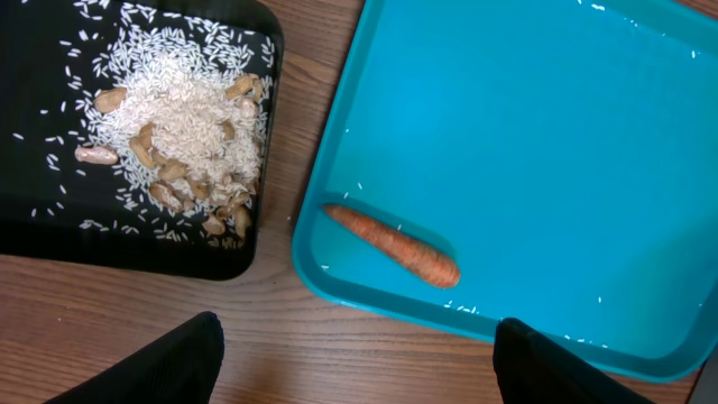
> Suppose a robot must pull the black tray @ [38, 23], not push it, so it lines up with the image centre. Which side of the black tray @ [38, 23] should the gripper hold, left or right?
right
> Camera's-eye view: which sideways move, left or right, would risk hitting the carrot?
right
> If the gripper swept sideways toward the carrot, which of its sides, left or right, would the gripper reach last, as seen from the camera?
right
